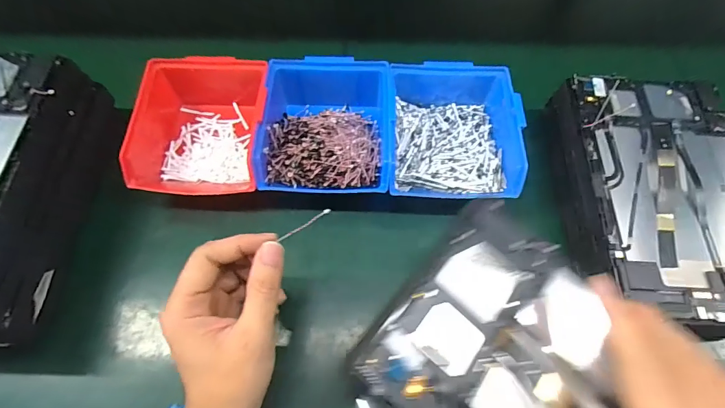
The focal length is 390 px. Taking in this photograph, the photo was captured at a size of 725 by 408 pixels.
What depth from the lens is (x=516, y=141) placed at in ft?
1.170

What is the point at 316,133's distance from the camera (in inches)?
14.65

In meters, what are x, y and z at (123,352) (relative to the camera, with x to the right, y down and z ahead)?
(-0.203, 0.126, 0.329)

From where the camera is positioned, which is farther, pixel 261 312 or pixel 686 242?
pixel 686 242

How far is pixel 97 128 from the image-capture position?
36.2 cm

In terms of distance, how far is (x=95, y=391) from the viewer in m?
0.322

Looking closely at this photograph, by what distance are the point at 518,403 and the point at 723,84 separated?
85.5 centimetres

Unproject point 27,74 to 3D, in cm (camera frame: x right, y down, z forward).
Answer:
(-27.6, -10.7, 31.9)

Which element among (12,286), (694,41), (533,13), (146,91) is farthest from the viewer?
(533,13)

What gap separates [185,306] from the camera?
23.9cm

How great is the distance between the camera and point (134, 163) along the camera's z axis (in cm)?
34.7

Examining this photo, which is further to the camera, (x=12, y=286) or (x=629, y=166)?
(x=629, y=166)

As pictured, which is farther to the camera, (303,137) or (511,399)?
(303,137)

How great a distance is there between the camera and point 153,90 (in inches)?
14.68

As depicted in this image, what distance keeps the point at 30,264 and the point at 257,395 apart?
0.210 metres

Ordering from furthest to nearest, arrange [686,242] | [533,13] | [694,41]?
[533,13] > [694,41] > [686,242]

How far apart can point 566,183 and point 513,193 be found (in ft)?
0.229

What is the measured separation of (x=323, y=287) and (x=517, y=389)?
19.7 centimetres

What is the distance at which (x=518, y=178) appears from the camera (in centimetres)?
35.1

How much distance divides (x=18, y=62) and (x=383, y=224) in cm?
34.5

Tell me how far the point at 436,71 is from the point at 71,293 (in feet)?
1.285

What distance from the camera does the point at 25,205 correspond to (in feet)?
0.951

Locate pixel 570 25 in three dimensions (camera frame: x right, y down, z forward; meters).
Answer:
(0.506, -0.432, 0.937)
